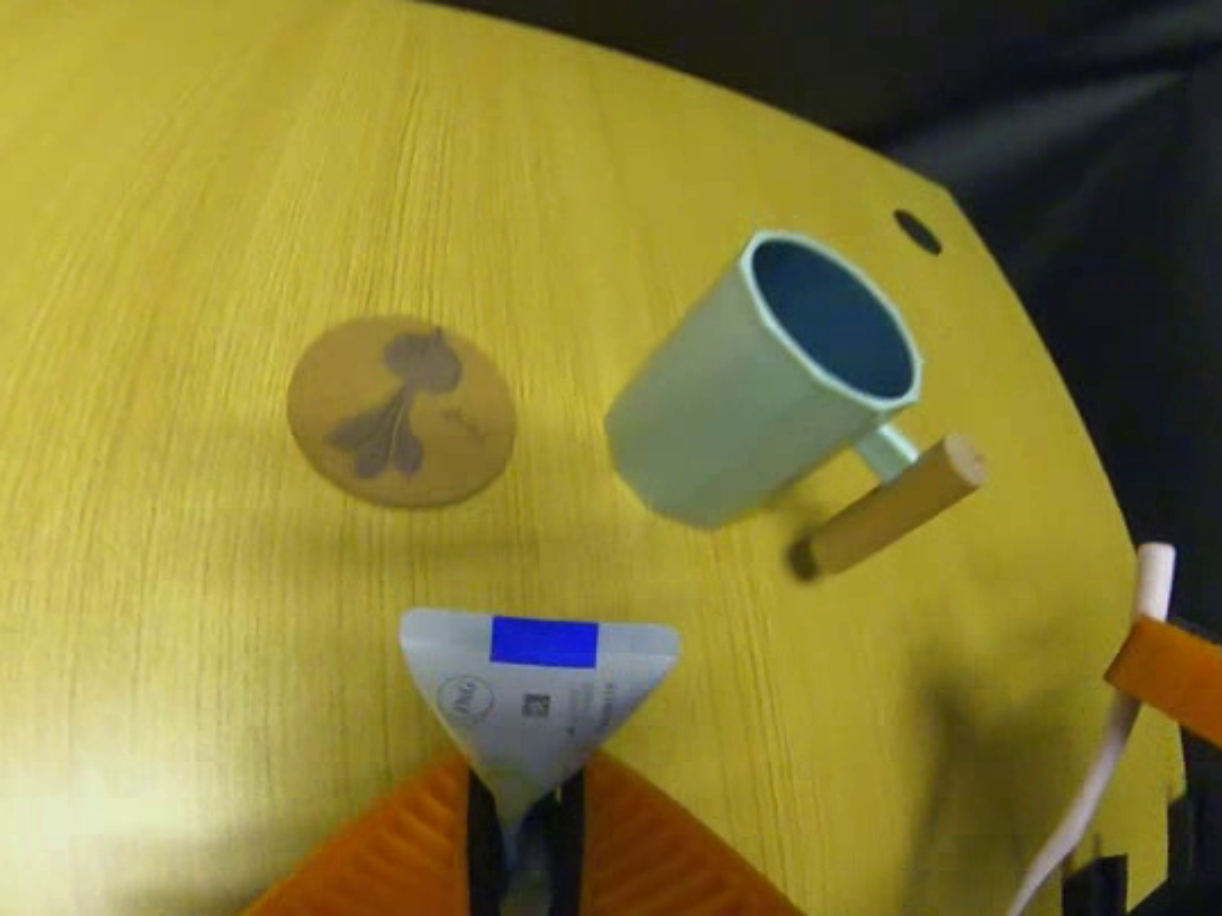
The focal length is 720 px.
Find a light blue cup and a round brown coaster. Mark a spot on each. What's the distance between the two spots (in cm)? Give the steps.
Light blue cup: pixel (776, 382), depth ≈ 19.8 cm
Round brown coaster: pixel (404, 416), depth ≈ 24.3 cm
Gap in the image plane ≈ 11.4 cm
Depth gap = 24.3 - 19.8 = 4.5 cm
Total distance = √(gap in the image plane² + depth gap²) = √(11.4² + 4.5²) = 12.3 cm
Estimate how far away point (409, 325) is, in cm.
26.5
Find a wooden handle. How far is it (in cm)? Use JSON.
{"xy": [928, 490], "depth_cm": 20.2}
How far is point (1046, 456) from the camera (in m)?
0.418
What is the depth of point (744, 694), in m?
0.241
